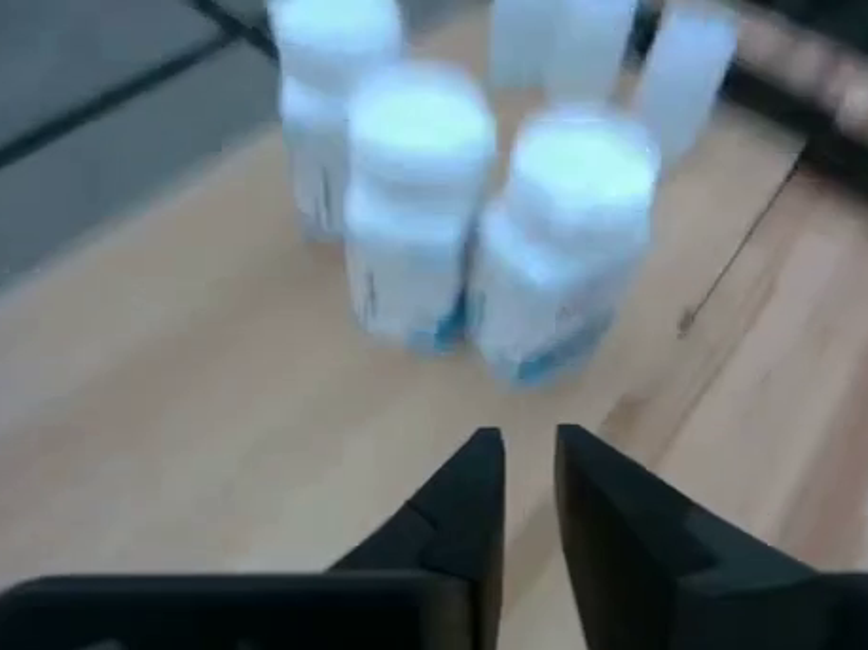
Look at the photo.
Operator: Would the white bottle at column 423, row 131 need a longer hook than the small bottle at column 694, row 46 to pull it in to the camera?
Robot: No.
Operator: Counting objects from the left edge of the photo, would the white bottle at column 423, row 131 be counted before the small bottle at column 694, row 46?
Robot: Yes.
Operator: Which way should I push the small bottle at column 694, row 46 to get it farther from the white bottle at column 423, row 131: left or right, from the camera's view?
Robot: Right.
